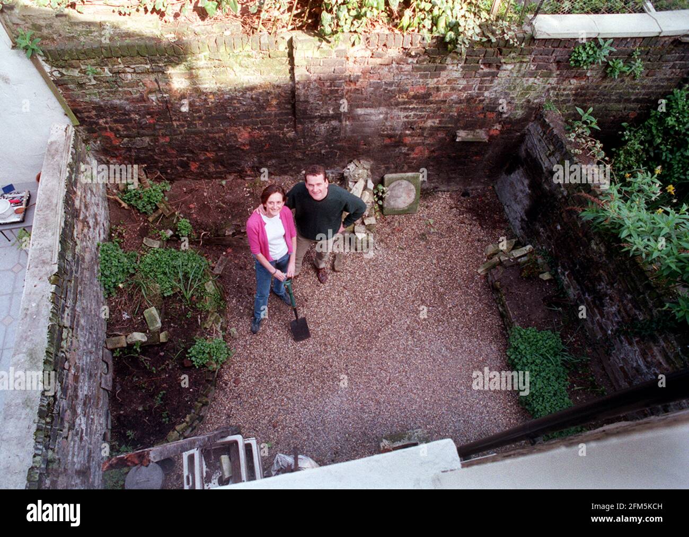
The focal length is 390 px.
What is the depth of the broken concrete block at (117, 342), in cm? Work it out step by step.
Edges: (105, 344), (126, 340)
True span ≈ 25.2 cm
Span in the image = sqrt((126 - 105)^2 + (344 - 340)^2) = 21 px
Depth = focal length * true span / span in the image = 390 * 25.2 / 21 = 468.0 cm
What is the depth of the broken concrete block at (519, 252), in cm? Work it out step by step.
Edges: (510, 255), (533, 247)
True span ≈ 36.0 cm
Span in the image = sqrt((533 - 510)^2 + (255 - 247)^2) = 24 px
Depth = focal length * true span / span in the image = 390 * 36.0 / 24 = 585.0 cm
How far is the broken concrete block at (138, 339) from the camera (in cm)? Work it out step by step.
Edges: (126, 338), (147, 337)
True span ≈ 26.3 cm
Span in the image = sqrt((147 - 126)^2 + (338 - 337)^2) = 21 px
Depth = focal length * true span / span in the image = 390 * 26.3 / 21 = 488.4 cm
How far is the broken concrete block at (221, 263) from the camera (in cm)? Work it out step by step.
Edges: (226, 254), (215, 274)
True span ≈ 33.5 cm
Span in the image = sqrt((226 - 215)^2 + (274 - 254)^2) = 23 px
Depth = focal length * true span / span in the image = 390 * 33.5 / 23 = 568.0 cm
